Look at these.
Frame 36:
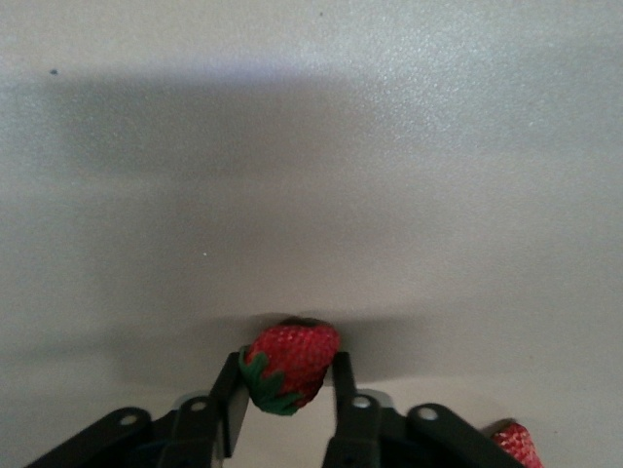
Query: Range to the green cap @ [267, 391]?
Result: 0.136 meters
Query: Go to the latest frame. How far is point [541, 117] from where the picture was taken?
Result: 0.127 meters
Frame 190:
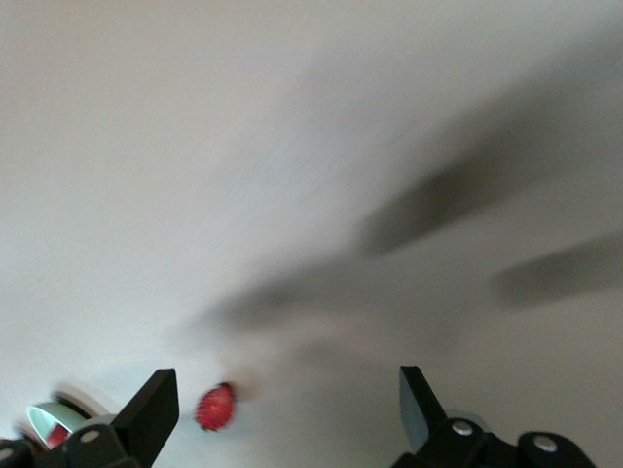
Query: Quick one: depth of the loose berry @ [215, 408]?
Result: 0.307 meters
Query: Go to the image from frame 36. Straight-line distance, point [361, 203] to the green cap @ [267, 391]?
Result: 0.076 meters
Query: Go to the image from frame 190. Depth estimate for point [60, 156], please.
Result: 0.270 meters
